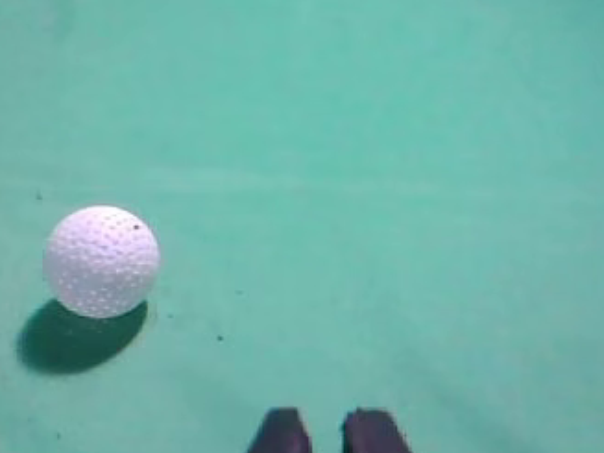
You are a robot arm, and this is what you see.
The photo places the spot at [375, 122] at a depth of 43 cm.
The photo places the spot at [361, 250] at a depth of 36 cm.
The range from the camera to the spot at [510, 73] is 46 cm.
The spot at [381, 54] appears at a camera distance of 48 cm.
